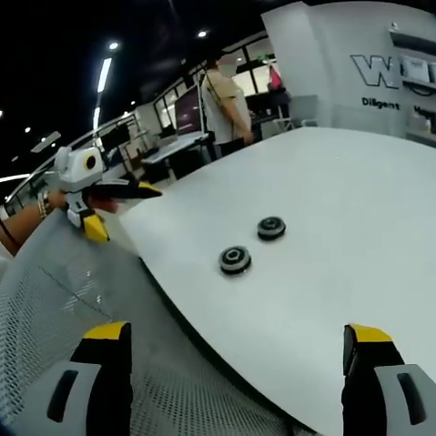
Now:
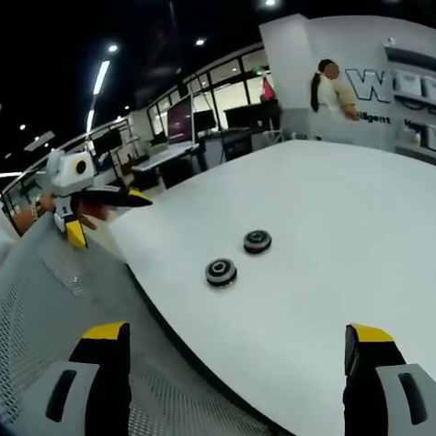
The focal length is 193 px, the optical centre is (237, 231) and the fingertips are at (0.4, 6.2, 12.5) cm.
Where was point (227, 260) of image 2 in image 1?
[241, 248]
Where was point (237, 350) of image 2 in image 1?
[251, 340]
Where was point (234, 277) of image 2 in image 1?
[248, 265]
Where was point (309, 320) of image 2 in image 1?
[323, 310]
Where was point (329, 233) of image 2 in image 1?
[341, 219]
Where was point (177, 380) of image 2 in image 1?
[191, 372]
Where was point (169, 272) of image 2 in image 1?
[182, 262]
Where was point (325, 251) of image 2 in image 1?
[338, 238]
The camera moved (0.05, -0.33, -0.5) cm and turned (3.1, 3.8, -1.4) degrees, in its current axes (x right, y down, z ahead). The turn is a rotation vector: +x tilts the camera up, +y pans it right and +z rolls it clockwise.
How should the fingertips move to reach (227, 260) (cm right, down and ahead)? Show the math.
Same point in image 1: (241, 248)
Lens distortion: small
With the camera's turn undone = (241, 248) rotated by (-3.1, -3.8, 1.4) degrees = (228, 259)
Shift in x = 228 - 227 = 1 px, too small to triangulate
Estimated depth ~ 26.6 cm
Right of the camera ~ -1.5 cm
Down from the camera ~ 4.1 cm
From the fingertips = (right, down, depth) - fingertips = (-1.5, 4.1, 26.6) - (0.4, 6.2, 12.5) = (-1.9, -2.1, 14.1) cm
Would closing now pinch that exact spot? no
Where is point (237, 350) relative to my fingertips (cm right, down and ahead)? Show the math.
Same point in image 1: (251, 340)
Lens distortion: too large to triangulate
Estimated depth ~ 17.5 cm
Right of the camera ~ -0.1 cm
Down from the camera ~ 12.6 cm
From the fingertips = (right, down, depth) - fingertips = (-0.1, 12.6, 17.5) - (0.4, 6.2, 12.5) = (-0.5, 6.4, 5.0) cm
Would closing now pinch that exact spot? no
